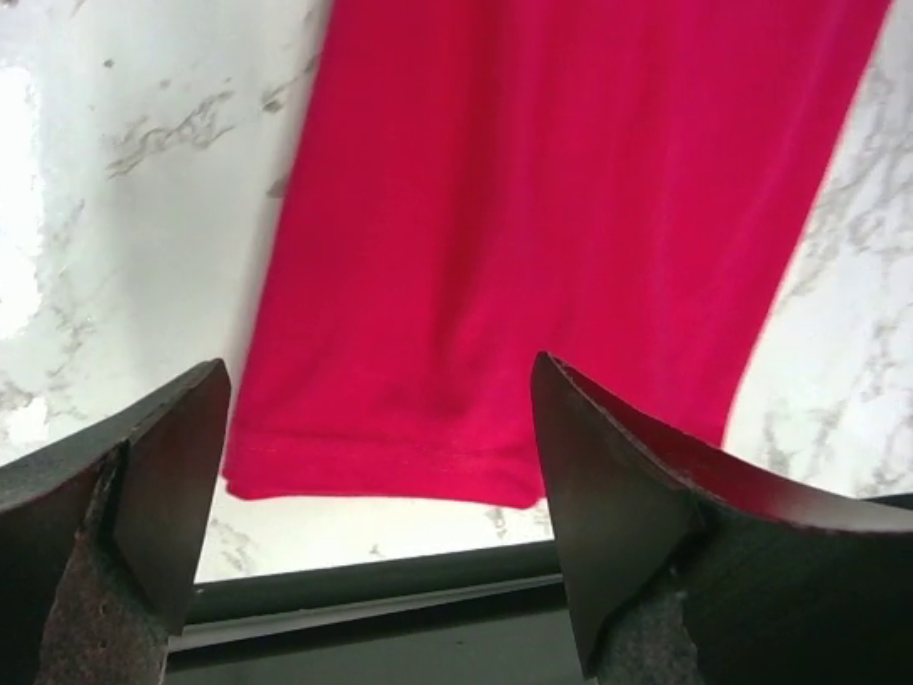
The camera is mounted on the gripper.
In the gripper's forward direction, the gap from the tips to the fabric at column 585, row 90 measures 110 mm.
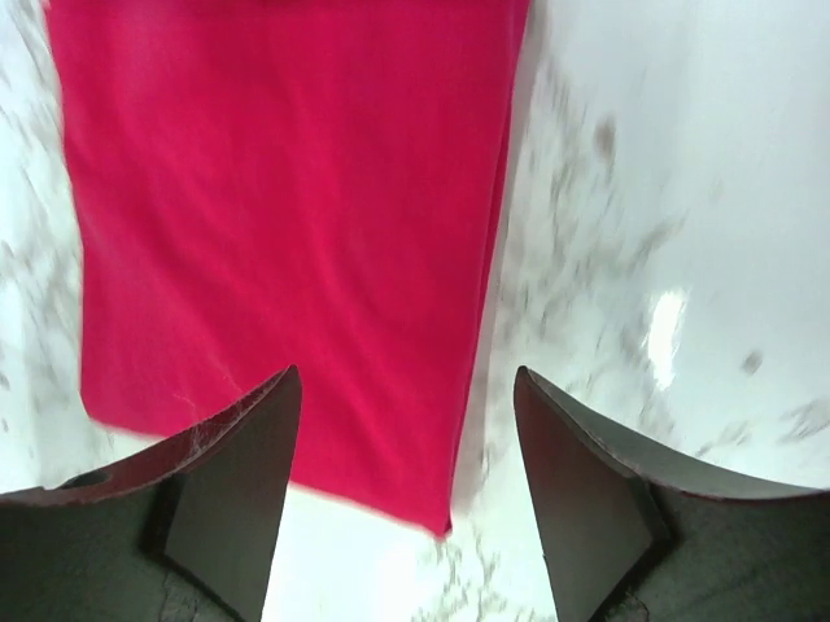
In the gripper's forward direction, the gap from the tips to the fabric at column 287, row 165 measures 112 mm.
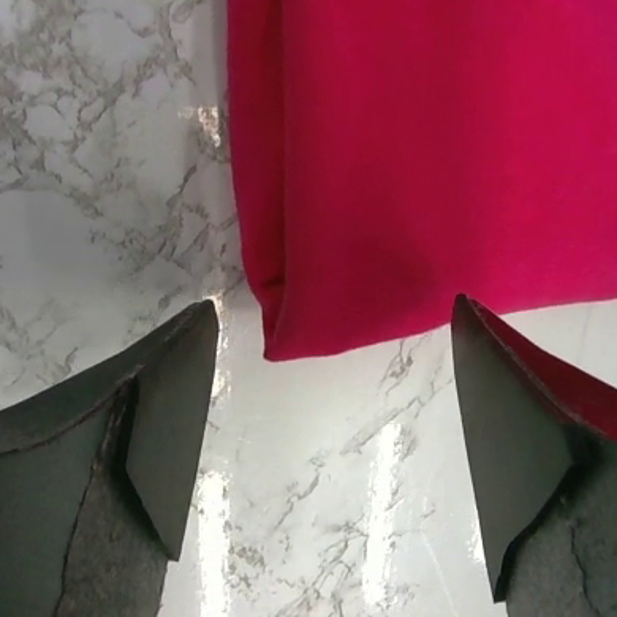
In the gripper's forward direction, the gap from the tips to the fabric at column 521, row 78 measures 50 mm.
